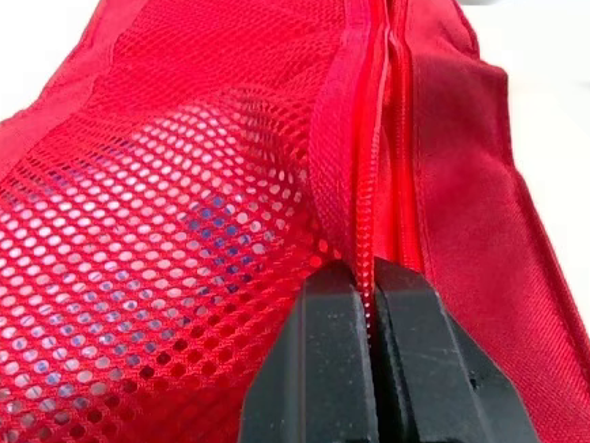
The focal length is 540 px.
Prompt: camera to point (113, 36) distance pls
Response: Around 23.4 cm

Prompt: If I'm looking through this camera, how far away is point (419, 299)?
Response: Around 7.2 cm

Prompt: How far away does point (403, 276) sit from the point where this was shot?
Response: Around 8.0 cm

Prompt: Give an estimate of the distance between point (419, 299) and point (254, 383).
Response: Around 2.5 cm

Prompt: depth of point (354, 377)
Response: Around 6.1 cm

Prompt: Please give distance of point (316, 250) from point (113, 36).
Response: Around 17.5 cm

Prompt: Depth estimate for point (316, 250), please.
Response: Around 10.6 cm

